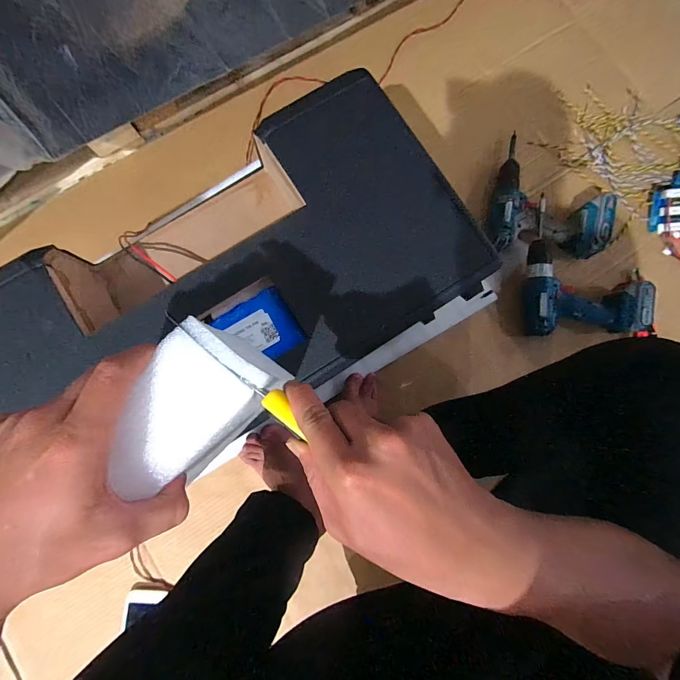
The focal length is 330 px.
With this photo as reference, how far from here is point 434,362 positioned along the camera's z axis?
2.192 feet

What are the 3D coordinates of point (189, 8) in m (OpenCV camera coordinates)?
(-0.211, -0.465, 0.460)

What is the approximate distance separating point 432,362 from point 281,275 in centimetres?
42.0

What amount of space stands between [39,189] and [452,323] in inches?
33.61

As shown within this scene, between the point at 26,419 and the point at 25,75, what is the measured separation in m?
0.505

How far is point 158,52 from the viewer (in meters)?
0.478

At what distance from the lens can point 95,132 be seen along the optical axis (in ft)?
1.714

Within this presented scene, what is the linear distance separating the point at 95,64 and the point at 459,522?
26.76 inches

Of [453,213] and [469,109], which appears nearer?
[453,213]

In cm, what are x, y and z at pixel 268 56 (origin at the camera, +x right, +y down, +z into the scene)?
(-15.0, -59.3, 68.6)

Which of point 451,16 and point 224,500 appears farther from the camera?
point 451,16

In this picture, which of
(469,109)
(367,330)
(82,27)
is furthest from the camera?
(469,109)

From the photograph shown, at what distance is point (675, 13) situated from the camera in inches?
28.93

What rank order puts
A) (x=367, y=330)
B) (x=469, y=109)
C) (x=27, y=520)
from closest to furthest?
1. (x=27, y=520)
2. (x=367, y=330)
3. (x=469, y=109)

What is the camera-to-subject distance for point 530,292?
0.630m

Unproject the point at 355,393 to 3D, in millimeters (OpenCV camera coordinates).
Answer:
(27, 91, 562)

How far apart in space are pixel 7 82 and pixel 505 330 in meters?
0.851

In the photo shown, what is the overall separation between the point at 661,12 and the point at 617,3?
0.307 feet

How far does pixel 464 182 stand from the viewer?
705 millimetres

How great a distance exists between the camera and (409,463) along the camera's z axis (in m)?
0.173

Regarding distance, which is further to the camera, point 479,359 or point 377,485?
point 479,359

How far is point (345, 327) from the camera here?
0.343 metres

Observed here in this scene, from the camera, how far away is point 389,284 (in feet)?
1.149
